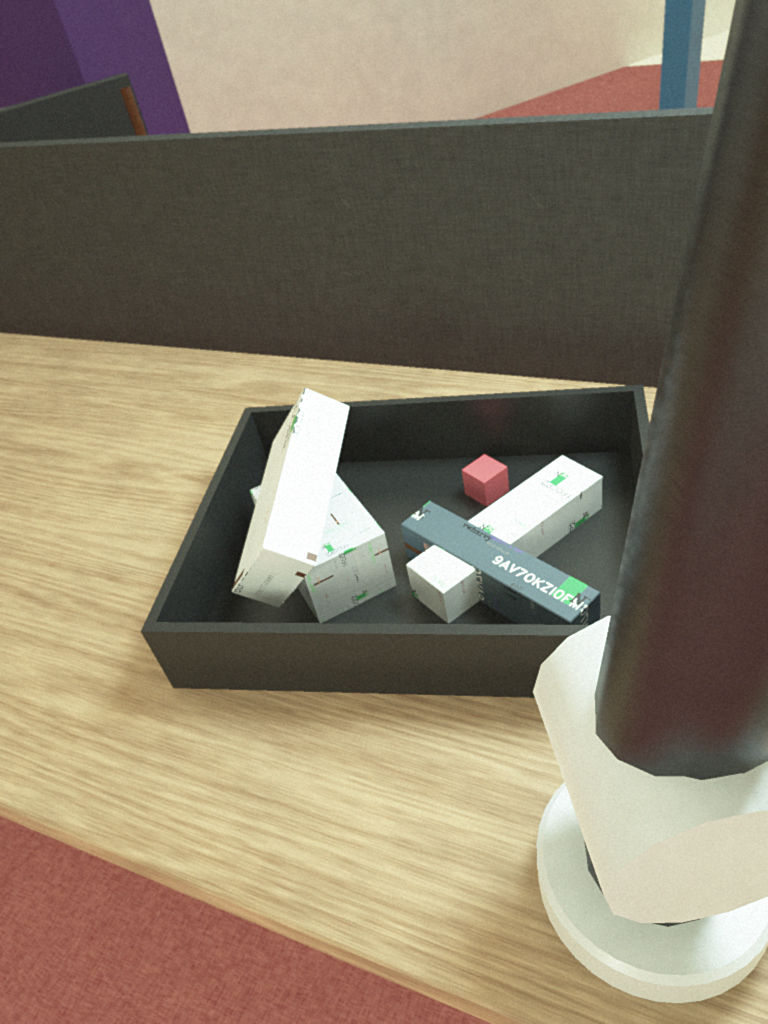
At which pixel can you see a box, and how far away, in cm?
(504, 571), 63.9 cm

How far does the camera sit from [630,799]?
34.6 centimetres

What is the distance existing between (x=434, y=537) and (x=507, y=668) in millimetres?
146

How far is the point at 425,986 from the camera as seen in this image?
474 millimetres

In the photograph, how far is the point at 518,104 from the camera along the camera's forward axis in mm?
4084

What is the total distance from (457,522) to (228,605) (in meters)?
0.222

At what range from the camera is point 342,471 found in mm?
841

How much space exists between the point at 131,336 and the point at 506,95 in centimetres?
348.6

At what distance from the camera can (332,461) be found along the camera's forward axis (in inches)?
26.21

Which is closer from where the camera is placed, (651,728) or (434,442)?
(651,728)

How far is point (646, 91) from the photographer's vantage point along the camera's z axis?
153.38 inches

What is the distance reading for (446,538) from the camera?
2.226ft

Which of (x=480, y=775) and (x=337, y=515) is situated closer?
(x=480, y=775)

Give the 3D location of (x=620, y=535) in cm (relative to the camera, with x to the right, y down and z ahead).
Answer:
(21.1, 2.1, 70.5)

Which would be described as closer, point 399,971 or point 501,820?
point 399,971

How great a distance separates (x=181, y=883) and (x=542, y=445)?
50.8 centimetres

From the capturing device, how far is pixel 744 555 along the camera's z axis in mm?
255

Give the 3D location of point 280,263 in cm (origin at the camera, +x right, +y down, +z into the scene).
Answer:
(-13.8, -33.2, 105.7)
